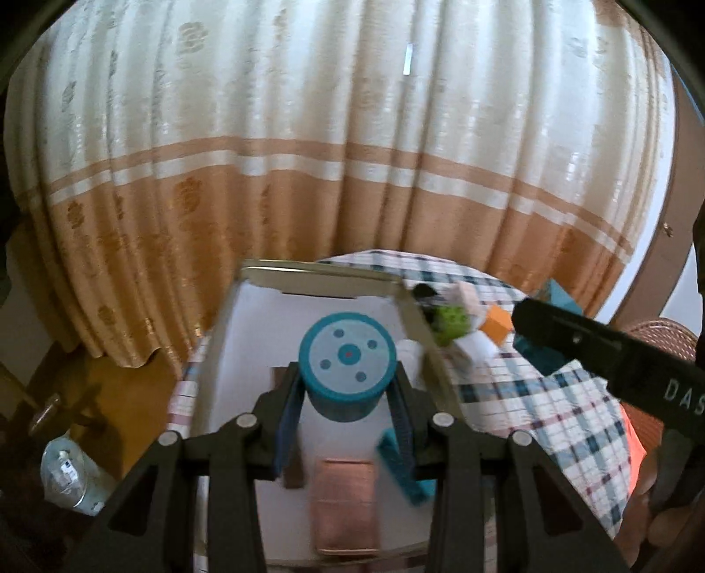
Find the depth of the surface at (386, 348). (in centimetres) 9.9 centimetres
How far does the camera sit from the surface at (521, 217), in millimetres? 461 millimetres
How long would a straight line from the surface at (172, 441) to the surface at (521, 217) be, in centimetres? 62.4 centimetres
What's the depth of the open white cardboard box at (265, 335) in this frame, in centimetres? 26.5 centimetres
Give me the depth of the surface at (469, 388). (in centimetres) 26.3 centimetres
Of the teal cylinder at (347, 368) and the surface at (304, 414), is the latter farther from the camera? yes
